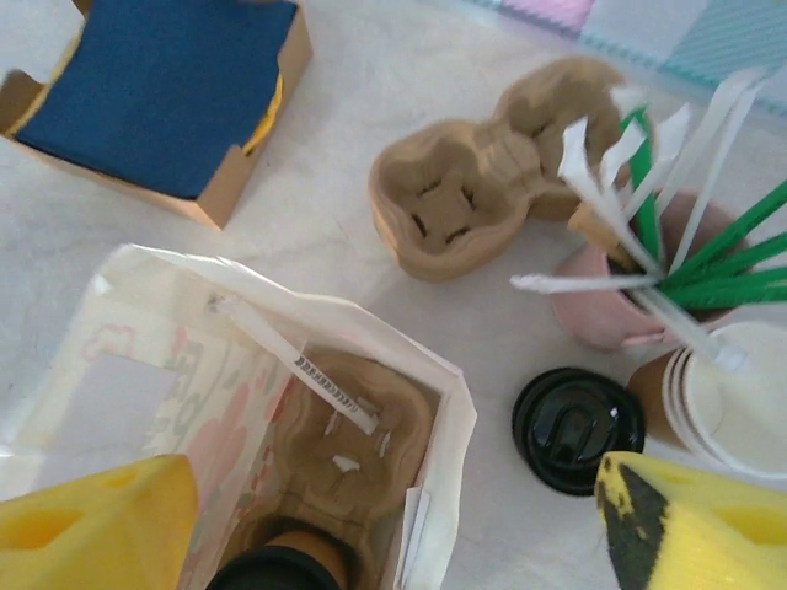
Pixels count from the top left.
To bring the tool in line with the paper bag located at (154, 375), nudge it left.
The lateral correction needed for the black lid located at (574, 414) is to the right.
The distance separating the pink cup located at (603, 318) from the fingertips is 0.285 meters.
To be level with the black lid located at (574, 414), the gripper must still advance 0.217 meters.
The camera depth at the paper bag located at (154, 375) is 0.180 meters.
